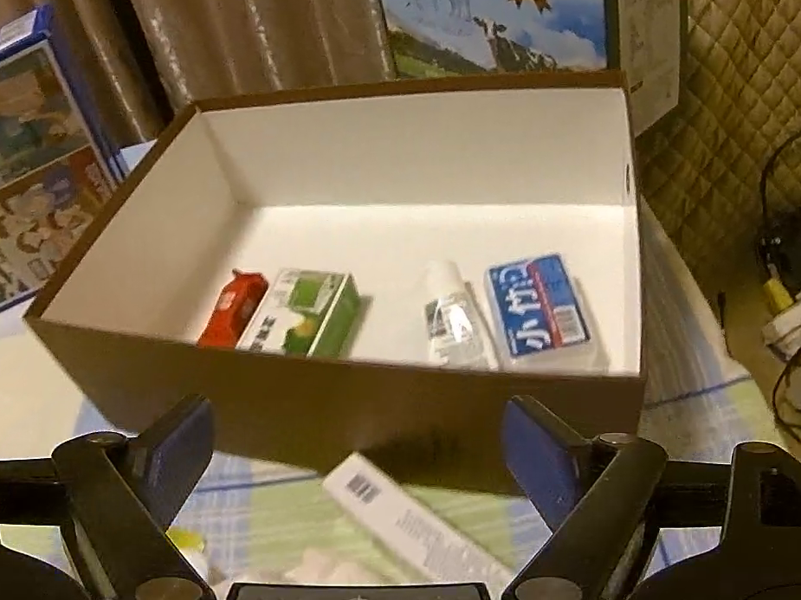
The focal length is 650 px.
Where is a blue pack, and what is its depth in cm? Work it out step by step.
Location: (541, 298)
Edge pixels: (496, 316), (575, 297)
Apparent span = √((575 - 496)² + (316 - 297)²) = 81 px
Physical span ≈ 5.0 cm
Depth = focal length · physical span / apparent span = 650 · 5.0 / 81 = 40.1 cm
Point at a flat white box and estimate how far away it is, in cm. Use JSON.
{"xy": [411, 523], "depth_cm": 29.6}
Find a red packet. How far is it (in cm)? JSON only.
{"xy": [234, 306], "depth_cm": 45.4}
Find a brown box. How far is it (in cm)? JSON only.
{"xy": [359, 406], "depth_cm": 30.0}
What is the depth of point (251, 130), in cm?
52.1
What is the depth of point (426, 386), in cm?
27.1
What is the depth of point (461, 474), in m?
0.327
